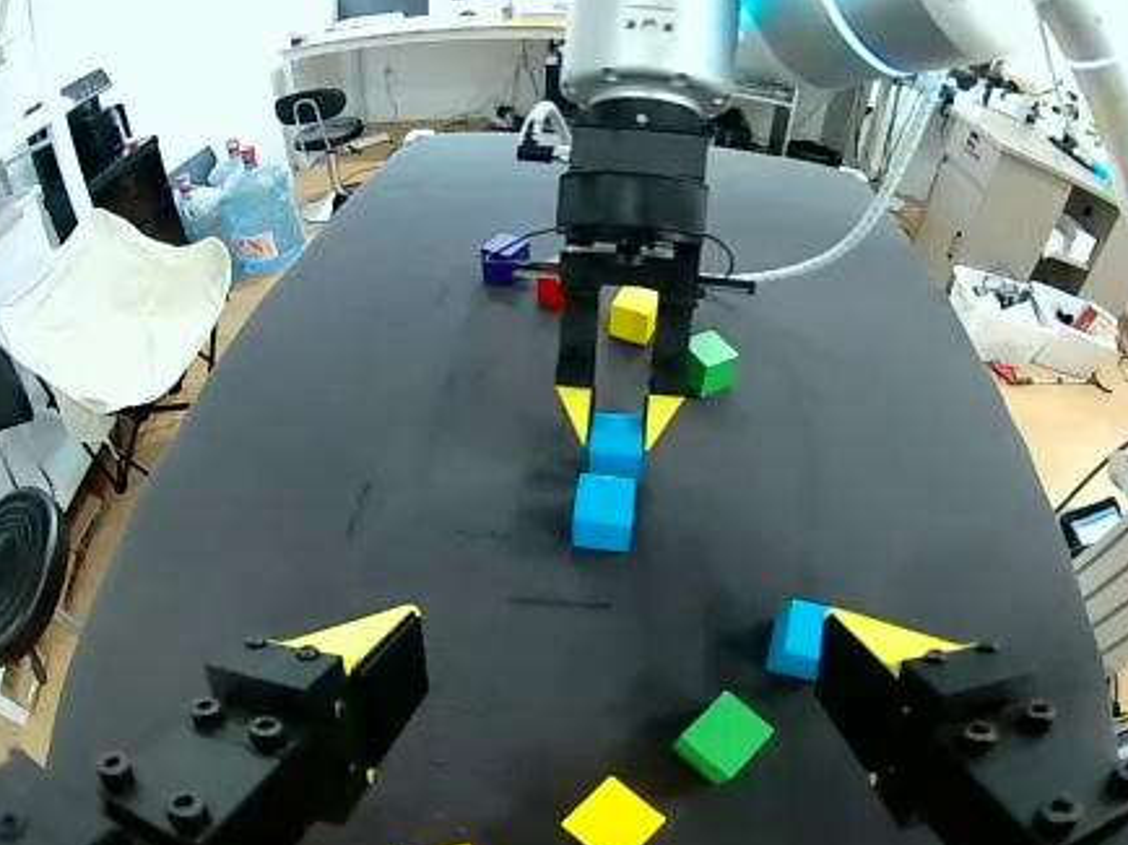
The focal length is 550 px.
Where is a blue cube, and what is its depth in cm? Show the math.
Position in the image: (604, 508)
Edges: (600, 550), (607, 477)
Apparent size = sqrt((607 - 600)^2 + (550 - 477)^2) = 73 px
Physical size ≈ 3.9 cm
Depth = focal length * physical size / apparent size = 550 * 3.9 / 73 = 29.4 cm
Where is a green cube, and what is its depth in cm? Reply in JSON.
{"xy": [731, 731], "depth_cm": 20.6}
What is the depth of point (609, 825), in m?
0.18
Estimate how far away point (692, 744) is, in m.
0.20
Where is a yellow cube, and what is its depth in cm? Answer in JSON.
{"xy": [614, 820], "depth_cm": 17.8}
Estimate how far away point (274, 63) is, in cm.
192.6
